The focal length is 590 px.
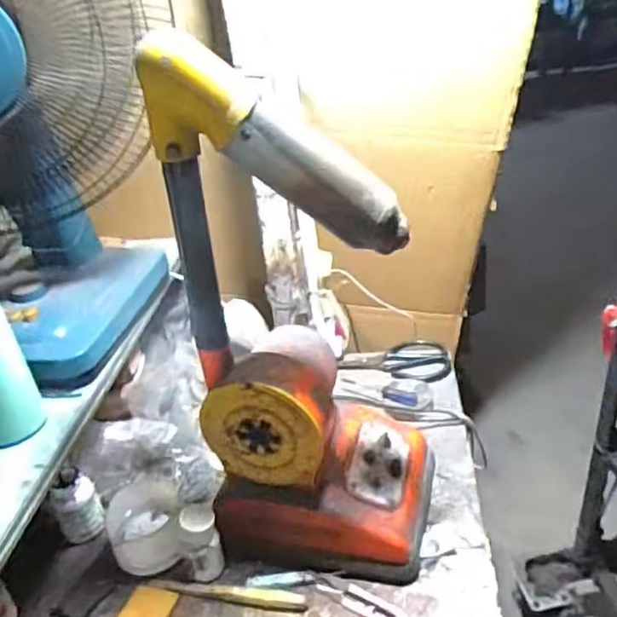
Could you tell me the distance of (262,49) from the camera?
30.08 inches

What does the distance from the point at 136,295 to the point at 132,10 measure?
326mm

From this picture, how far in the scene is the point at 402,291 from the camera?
100.2 cm

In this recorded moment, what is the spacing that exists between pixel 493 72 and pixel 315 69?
0.243 m

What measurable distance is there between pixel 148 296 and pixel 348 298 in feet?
1.203

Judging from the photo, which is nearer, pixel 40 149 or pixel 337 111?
pixel 40 149

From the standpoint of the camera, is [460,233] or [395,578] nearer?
[395,578]

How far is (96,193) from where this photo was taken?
0.700m

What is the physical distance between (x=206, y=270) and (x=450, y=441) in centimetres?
41.8

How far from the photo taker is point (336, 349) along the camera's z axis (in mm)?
944

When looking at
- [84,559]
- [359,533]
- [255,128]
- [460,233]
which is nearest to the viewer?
[255,128]

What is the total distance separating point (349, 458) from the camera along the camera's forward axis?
0.675 meters

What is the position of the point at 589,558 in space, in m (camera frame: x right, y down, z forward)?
(0.426, 0.380, 0.898)

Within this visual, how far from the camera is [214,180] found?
36.42 inches

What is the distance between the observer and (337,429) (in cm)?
70.1

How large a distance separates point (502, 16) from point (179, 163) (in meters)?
0.525

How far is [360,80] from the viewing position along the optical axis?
2.717 feet

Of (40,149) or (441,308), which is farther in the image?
(441,308)

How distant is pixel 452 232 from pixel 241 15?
1.476 feet

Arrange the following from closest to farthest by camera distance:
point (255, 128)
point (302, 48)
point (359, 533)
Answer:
1. point (255, 128)
2. point (359, 533)
3. point (302, 48)

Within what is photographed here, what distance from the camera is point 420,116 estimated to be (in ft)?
2.803

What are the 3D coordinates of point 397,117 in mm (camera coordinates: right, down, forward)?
(129, -277, 855)

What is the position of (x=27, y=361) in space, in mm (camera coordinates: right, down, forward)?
(-296, 56, 623)
